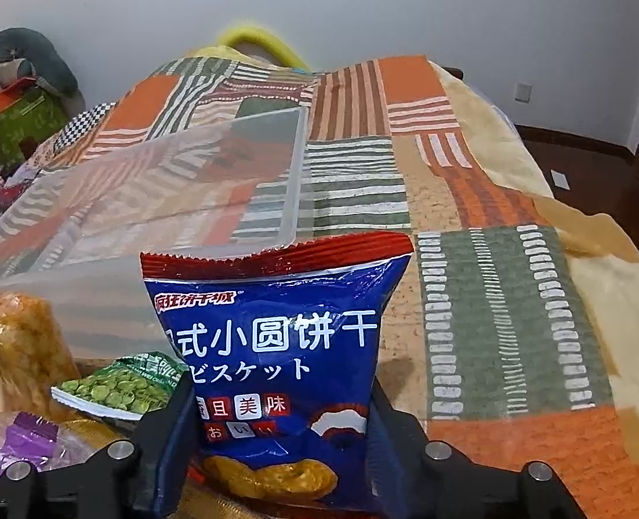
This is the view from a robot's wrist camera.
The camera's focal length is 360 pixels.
How far away from the viewer does the spot at 325,8 sit?

1212 mm

In three-dimensional space, how far apart are the spot at 469,396 and the spot at 75,233?

363 mm

Where along the depth axis is the spot at 469,396, counting from the camera?

142 mm

How far away from the viewer does the spot at 443,210 sit?

237 mm

I want the one farther from the camera, the spot at 151,48 or the spot at 75,233.

the spot at 151,48

Order the spot at 58,130 and the spot at 251,387 by distance to the camera: which is closest?

the spot at 251,387

